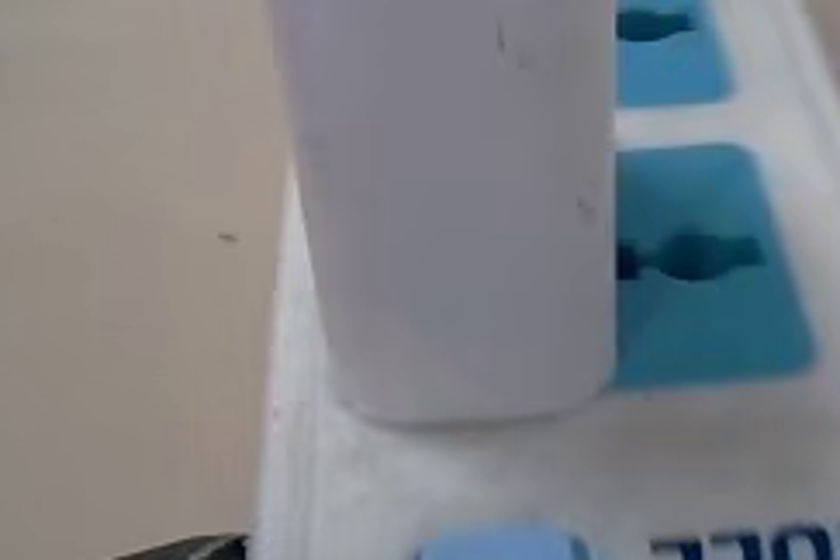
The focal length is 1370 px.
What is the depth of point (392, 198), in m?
0.096
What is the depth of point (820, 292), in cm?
12.1
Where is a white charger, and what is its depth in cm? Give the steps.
Location: (433, 74)
Edge pixels: (273, 36), (612, 18)
Span in the image = sqrt((612 - 273)^2 + (36 - 18)^2) = 339 px
Physical span ≈ 2.3 cm
Distance = focal length * physical span / span in the image = 1370 * 2.3 / 339 = 9.3 cm
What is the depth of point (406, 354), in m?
0.101
